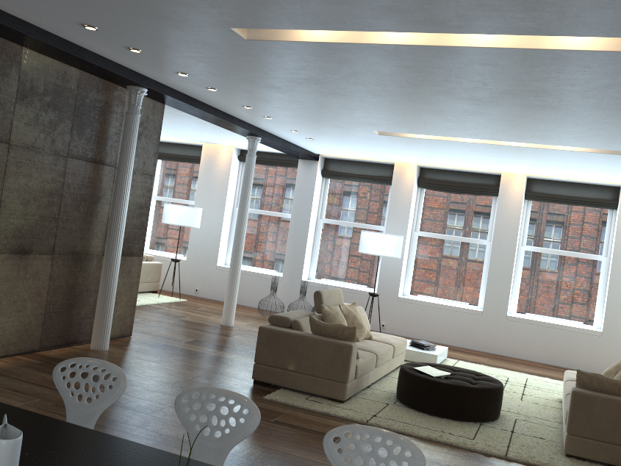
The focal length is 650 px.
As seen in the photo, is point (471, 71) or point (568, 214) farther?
point (568, 214)

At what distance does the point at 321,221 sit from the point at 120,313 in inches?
206

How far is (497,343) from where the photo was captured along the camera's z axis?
10745mm

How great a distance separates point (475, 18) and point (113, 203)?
183 inches

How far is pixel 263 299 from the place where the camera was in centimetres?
1229

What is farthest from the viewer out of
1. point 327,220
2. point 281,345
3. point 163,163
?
point 163,163

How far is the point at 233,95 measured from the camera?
24.2 ft

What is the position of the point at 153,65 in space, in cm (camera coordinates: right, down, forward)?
(-153, -164, 637)

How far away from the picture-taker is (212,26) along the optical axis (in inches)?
189

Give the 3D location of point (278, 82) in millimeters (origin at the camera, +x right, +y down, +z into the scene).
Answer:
(-316, -1471, 6359)

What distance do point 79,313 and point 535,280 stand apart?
7325 mm

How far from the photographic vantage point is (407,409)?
20.9ft

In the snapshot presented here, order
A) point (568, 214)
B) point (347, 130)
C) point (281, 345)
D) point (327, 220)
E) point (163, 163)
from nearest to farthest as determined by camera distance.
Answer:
point (281, 345), point (347, 130), point (568, 214), point (327, 220), point (163, 163)

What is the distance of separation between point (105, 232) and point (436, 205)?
6.22 m

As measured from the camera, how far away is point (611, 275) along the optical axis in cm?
1019

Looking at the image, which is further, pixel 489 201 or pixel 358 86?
pixel 489 201

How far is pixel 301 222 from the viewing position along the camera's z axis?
12083mm

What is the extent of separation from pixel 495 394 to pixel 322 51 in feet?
12.0

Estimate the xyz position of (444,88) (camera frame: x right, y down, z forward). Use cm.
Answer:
(117, -126, 565)

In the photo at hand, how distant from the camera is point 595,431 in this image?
5426 mm

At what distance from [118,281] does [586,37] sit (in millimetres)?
5677

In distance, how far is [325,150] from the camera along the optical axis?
11.1 m

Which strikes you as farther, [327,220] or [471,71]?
[327,220]
